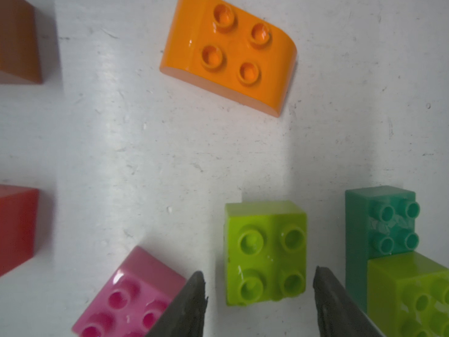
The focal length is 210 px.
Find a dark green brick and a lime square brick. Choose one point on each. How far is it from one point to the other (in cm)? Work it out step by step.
Dark green brick: at (384, 221), depth ≈ 10.8 cm
Lime square brick: at (266, 249), depth ≈ 8.6 cm
Gap across the image ≈ 6.5 cm
Depth gap = 10.8 - 8.6 = 2.2 cm
Distance = √(gap across the image² + depth gap²) = √(6.5² + 2.2²) = 6.9 cm
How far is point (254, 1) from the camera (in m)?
0.109
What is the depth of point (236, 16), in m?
0.090
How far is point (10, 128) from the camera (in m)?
0.091
